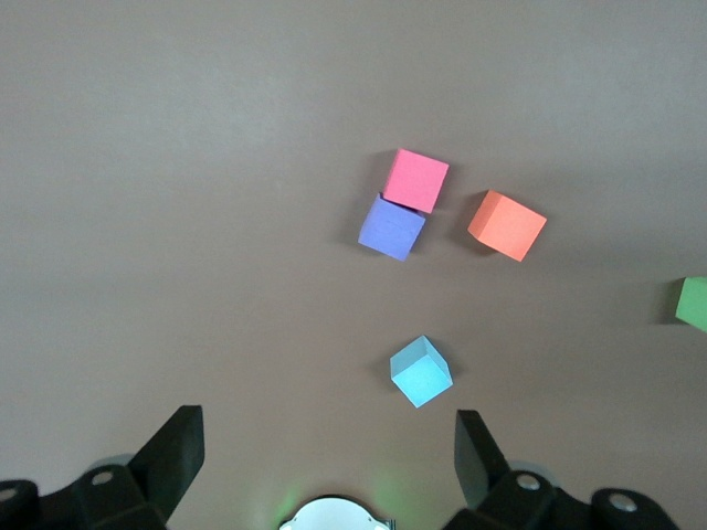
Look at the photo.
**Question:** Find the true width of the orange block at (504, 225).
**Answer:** 77 mm

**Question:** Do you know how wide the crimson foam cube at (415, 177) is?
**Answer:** 61 mm

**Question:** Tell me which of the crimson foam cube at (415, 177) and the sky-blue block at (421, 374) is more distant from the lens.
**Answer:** the sky-blue block

